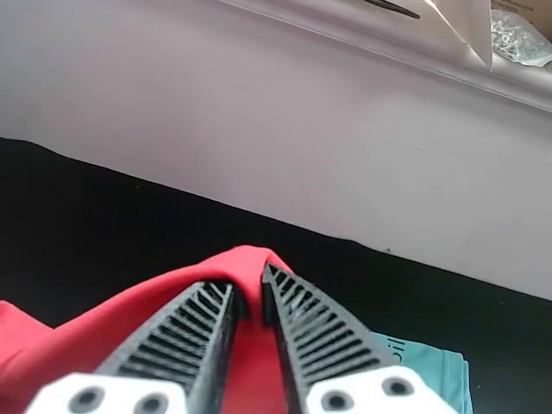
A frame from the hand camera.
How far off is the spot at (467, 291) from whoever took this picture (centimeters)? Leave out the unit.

49.4

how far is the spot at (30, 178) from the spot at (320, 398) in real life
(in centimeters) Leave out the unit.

50.6

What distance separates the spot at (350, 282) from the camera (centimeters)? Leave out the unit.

46.6

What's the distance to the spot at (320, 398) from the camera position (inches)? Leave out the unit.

2.9

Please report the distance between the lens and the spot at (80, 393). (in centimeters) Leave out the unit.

7.3

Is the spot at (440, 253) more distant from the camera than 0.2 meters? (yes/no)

Yes

